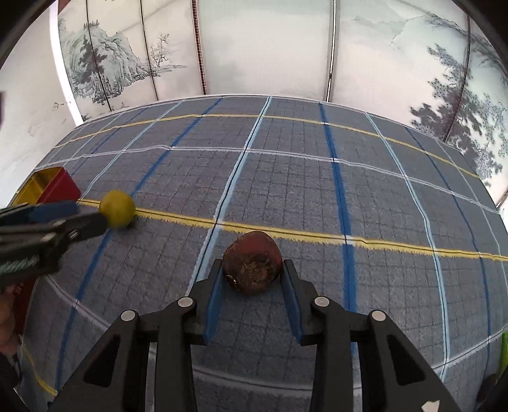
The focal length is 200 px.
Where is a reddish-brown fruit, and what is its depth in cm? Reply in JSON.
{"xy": [252, 263], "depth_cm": 10.2}
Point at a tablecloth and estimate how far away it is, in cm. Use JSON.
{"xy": [317, 196], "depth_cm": 16.9}
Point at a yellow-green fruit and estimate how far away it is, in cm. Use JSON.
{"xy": [117, 208], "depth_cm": 13.5}
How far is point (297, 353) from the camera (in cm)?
9.1
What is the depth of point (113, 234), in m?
0.150
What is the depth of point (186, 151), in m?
0.226
